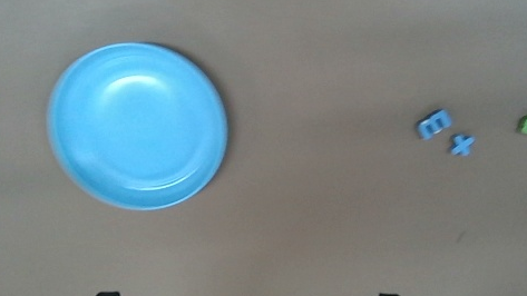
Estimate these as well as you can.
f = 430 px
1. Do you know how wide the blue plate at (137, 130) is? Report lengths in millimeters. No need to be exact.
203
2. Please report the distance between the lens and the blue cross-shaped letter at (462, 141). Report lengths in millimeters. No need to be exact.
540
